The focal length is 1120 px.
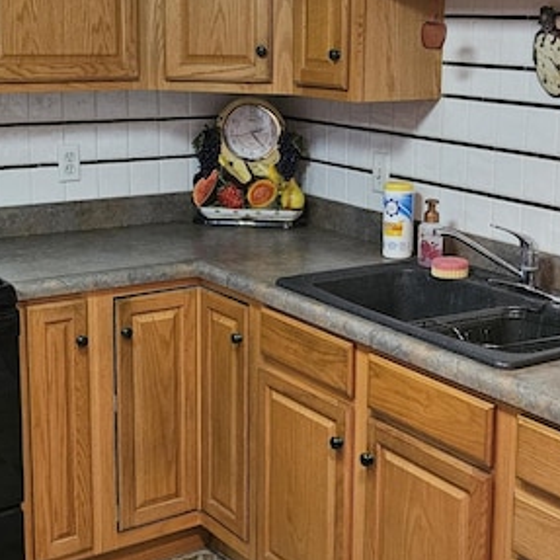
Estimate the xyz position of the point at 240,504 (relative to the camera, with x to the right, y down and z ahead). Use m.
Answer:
(-0.10, 0.60, 3.02)

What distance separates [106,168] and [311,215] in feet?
2.16

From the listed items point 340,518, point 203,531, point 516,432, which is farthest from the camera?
point 203,531

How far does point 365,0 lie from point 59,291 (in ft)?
3.55

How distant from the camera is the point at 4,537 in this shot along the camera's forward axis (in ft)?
9.32

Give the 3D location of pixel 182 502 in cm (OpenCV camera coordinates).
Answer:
(-27, 62, 318)

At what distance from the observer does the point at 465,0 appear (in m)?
2.91

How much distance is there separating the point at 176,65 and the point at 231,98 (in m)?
0.49

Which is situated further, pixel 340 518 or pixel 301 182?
pixel 301 182

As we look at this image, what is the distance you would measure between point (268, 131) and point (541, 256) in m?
1.12

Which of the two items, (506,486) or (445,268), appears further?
(445,268)

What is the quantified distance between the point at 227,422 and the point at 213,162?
91 cm

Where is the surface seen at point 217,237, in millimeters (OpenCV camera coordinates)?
(-185, -129, 3357)

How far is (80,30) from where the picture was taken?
10.1ft

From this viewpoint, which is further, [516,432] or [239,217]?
[239,217]

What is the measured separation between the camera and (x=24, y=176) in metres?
3.35

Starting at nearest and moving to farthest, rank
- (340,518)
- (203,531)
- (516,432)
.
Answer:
(516,432) < (340,518) < (203,531)

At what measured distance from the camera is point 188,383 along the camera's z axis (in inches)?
122

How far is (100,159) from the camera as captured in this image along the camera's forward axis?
3476 millimetres

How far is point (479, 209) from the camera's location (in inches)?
117

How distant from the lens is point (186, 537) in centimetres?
327

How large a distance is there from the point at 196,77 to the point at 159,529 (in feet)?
4.21

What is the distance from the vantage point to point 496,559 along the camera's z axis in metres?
2.18
